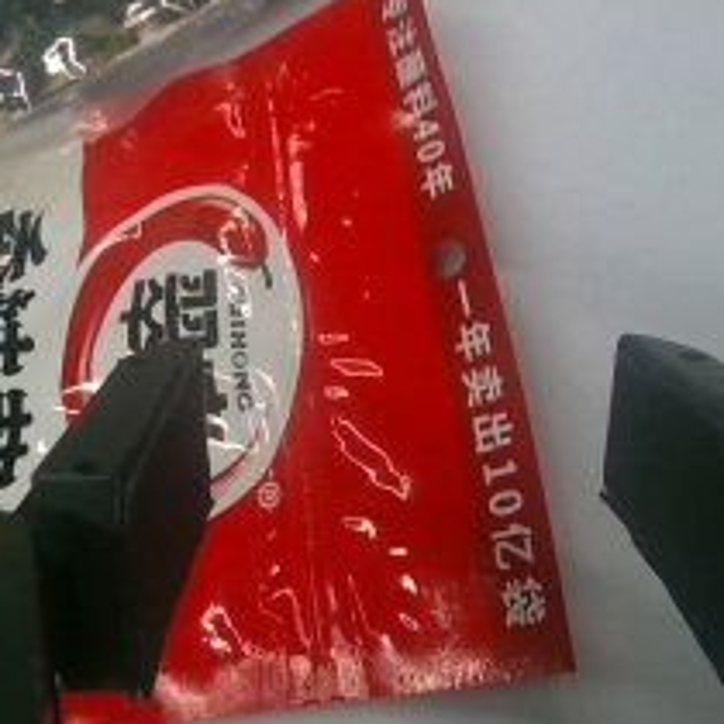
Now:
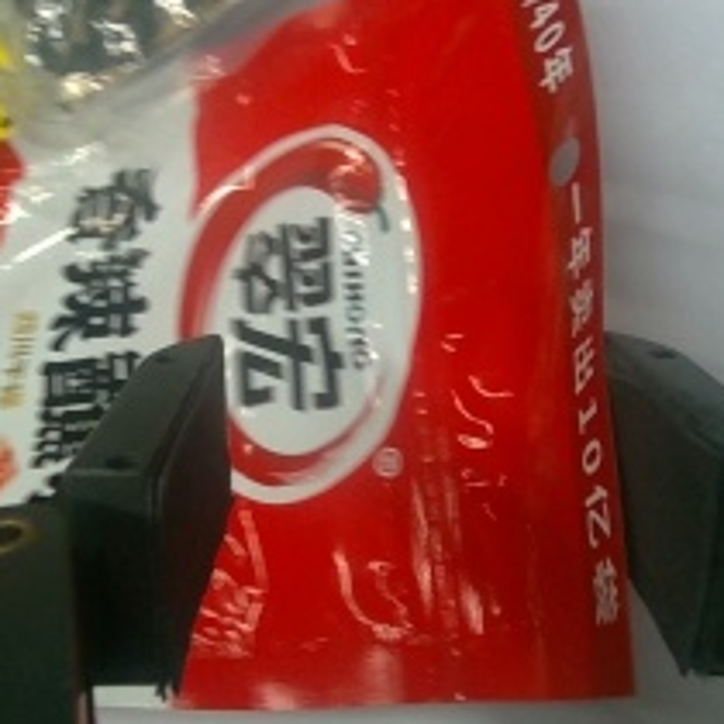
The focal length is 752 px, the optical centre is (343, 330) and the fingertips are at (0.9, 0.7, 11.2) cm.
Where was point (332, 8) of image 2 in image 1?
[216, 74]
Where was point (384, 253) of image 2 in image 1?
[267, 305]
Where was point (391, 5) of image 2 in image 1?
[271, 77]
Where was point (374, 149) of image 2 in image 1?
[256, 210]
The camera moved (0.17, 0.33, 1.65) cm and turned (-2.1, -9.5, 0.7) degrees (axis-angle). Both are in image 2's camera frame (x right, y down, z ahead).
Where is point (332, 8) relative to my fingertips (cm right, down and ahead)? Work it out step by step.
In image 1: (216, 74)
Lens distortion: small
Corrected for the turn = (216, 74) rotated by (2.1, 9.5, -0.7) degrees = (338, 48)
Shift in y = 48 - 8 = 40 px
Pixels from centre = 48 - 330 = -282 px
Depth = (focal length * move down - pixels from centre * move ahead) / shift = (752 * 0.33 - (-282) * 1.65) / 40 = (248.16 - (-465.3)) / 40 = 713.46 / 40 = 17.8 cm
Right of the camera = (x - centre x) * depth / focal length = (332 - 343) * 17.8 / 752 = -0.3 cm
Down from the camera = (y - centre y) * depth / focal length = (8 - 330) * 17.8 / 752 = -7.6 cm
Offset = (right, down, depth) - fingertips = (-0.3, -7.6, 17.8) - (0.9, 0.7, 11.2) = (-1.2, -8.3, 6.6) cm
If I closed now, would that point be between the fingertips? no
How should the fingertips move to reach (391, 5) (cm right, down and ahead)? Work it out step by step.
In image 1: (271, 77)
Lens distortion: small
Corrected for the turn = (271, 77) rotated by (2.1, 9.5, -0.7) degrees = (393, 47)
Shift in y = 47 - 5 = 42 px
Pixels from centre = 47 - 330 = -283 px
Depth = (focal length * move down - pixels from centre * move ahead) / shift = (752 * 0.33 - (-283) * 1.65) / 42 = (248.16 - (-466.95)) / 42 = 715.11 / 42 = 17.0 cm
Right of the camera = (x - centre x) * depth / focal length = (391 - 343) * 17.0 / 752 = 1.1 cm
Down from the camera = (y - centre y) * depth / focal length = (5 - 330) * 17.0 / 752 = -7.3 cm
Offset = (right, down, depth) - fingertips = (1.1, -7.3, 17.0) - (0.9, 0.7, 11.2) = (0.2, -8.0, 5.8) cm
If I closed now, would that point be between the fingertips? no
